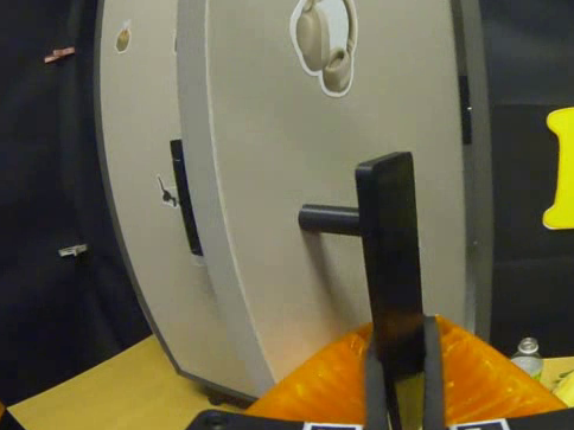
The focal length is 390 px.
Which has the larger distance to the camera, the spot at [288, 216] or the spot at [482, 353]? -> The spot at [288, 216]
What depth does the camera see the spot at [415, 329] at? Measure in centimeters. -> ~12 centimetres
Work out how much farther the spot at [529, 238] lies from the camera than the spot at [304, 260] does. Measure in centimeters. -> ~47 centimetres
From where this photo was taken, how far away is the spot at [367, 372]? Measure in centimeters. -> ~11 centimetres
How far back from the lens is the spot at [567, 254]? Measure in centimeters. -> ~58 centimetres
